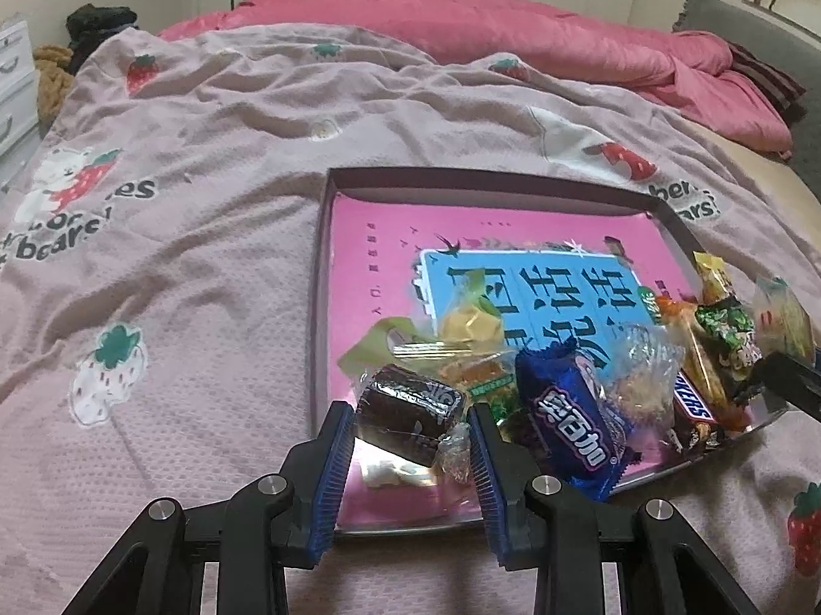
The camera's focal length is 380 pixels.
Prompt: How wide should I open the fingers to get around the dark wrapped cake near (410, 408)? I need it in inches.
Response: 1.1 in

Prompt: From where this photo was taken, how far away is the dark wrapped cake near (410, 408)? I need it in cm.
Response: 10.8 cm

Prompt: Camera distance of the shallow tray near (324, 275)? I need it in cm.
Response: 20.5 cm

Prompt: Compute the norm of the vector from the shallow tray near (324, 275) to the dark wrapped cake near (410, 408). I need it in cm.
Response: 11.9 cm

